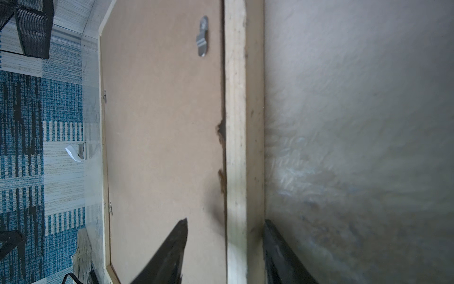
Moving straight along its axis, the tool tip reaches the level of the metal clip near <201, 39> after 61 millimetres.
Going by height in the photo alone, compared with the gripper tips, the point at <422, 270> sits lower.
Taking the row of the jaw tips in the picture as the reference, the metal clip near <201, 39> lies above it.
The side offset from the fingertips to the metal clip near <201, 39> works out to 14 millimetres to the left.
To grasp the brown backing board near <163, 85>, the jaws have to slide left.
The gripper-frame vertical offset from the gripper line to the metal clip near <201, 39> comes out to 95 millimetres up.
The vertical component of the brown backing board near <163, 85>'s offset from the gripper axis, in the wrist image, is 63 millimetres up.
